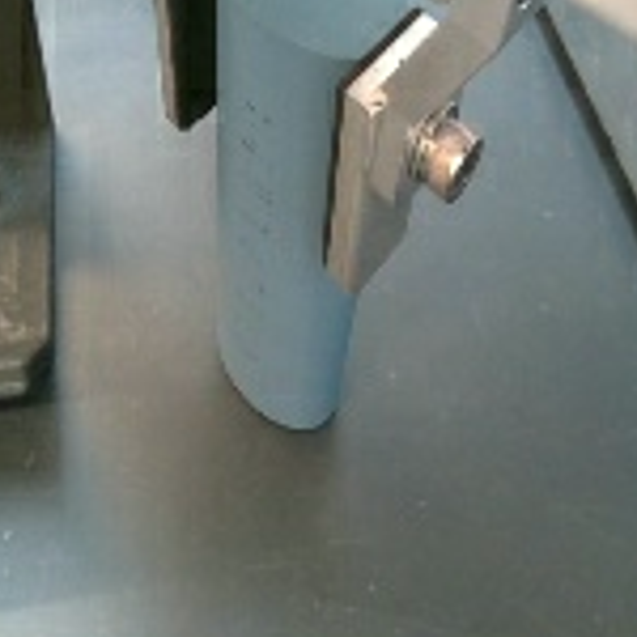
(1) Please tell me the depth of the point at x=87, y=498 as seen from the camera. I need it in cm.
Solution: 17.7 cm
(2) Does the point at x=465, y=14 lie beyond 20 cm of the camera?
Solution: no
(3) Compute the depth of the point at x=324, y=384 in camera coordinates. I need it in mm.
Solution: 186 mm
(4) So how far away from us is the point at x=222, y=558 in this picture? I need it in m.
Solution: 0.176 m
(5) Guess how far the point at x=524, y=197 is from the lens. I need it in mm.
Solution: 251 mm
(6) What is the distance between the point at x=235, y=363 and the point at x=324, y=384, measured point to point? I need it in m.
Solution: 0.026 m
